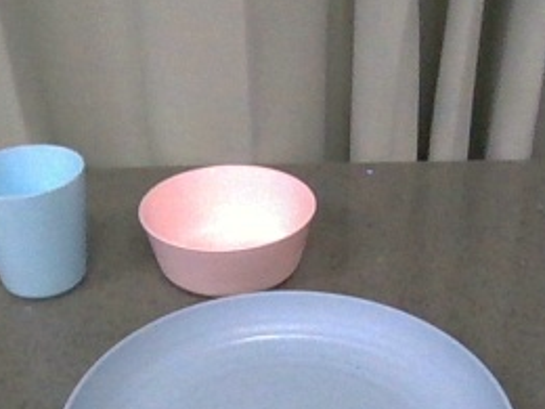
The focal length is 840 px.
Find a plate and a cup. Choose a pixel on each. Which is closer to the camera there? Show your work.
Plate: at (235, 389), depth ≈ 45.8 cm
Cup: at (38, 246), depth ≈ 52.1 cm
Compare the depths: 45.8 < 52.1
Closer: plate
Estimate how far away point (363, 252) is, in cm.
58.9
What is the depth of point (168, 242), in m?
0.52
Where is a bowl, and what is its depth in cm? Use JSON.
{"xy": [225, 225], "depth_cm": 60.0}
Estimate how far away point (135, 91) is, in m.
0.69
